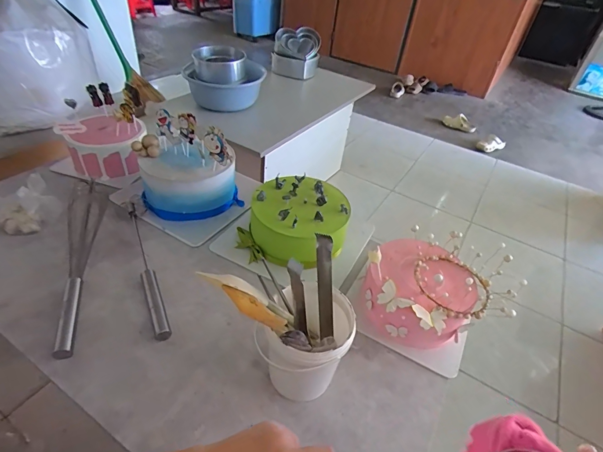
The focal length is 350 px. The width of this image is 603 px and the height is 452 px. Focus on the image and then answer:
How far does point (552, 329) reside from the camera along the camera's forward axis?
1240 millimetres

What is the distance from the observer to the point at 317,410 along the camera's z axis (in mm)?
491

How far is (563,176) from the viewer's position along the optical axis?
2067mm

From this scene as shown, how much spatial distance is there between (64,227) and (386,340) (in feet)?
2.19

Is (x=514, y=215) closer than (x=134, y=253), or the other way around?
(x=134, y=253)

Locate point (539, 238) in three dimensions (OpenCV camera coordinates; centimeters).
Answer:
(107.0, 5.8, 158.7)

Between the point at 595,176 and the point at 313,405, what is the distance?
245.3cm

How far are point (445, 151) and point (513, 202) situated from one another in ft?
1.86

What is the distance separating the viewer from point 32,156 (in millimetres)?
952

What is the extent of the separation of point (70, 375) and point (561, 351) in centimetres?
138.7

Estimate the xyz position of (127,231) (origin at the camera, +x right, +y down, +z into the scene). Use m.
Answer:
(-0.361, 0.011, 0.730)

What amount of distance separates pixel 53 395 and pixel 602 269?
189.6cm

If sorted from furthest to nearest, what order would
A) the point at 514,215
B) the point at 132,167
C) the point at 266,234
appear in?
the point at 514,215
the point at 132,167
the point at 266,234

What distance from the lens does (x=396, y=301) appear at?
0.54 metres

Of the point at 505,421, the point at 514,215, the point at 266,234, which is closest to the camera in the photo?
the point at 505,421

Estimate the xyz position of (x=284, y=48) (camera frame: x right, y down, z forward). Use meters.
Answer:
(-0.076, -0.798, 1.586)

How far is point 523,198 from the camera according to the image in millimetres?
1850

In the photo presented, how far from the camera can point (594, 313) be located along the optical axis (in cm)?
124.4

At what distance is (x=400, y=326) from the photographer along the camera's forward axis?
558mm

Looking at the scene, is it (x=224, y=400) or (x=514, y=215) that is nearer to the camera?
(x=224, y=400)

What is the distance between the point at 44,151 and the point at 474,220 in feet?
5.47

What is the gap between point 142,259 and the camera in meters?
0.68

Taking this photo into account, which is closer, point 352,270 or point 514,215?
point 352,270
